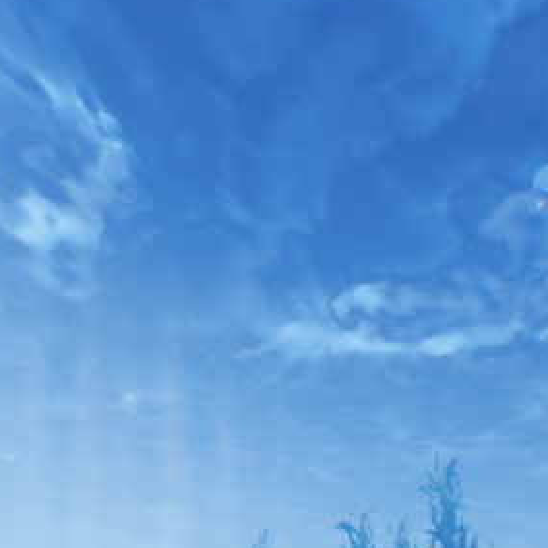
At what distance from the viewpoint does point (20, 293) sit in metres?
19.4

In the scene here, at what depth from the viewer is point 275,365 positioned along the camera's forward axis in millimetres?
19221

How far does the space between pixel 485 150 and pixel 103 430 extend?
2207cm

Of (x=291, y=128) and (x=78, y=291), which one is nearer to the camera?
(x=291, y=128)

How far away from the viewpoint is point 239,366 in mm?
19883

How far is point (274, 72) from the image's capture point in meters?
11.2

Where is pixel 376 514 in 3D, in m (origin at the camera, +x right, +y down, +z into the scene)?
(4.97, 11.66, 28.46)

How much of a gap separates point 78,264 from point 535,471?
54.8 feet

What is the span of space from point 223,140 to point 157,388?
1253cm

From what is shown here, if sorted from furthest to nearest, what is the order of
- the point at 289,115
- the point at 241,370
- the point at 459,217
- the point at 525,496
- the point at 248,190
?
the point at 525,496
the point at 241,370
the point at 248,190
the point at 459,217
the point at 289,115

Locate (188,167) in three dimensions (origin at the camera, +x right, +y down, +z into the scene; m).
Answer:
(-1.76, -2.13, 13.47)

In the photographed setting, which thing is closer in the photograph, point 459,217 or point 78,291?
point 459,217

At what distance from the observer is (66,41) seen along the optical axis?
11790 mm

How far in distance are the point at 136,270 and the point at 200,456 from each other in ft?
44.3

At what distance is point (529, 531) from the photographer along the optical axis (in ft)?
84.4

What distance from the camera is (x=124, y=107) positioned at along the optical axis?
41.4 ft

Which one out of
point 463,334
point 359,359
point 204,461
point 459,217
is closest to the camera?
point 459,217

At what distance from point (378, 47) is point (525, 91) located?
247 cm

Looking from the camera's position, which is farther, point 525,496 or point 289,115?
point 525,496

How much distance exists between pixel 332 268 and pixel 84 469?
2462cm

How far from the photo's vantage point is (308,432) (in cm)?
2272

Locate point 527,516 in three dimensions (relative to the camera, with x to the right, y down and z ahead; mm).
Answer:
(10598, 10140, 24379)

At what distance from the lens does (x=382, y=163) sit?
12.1m
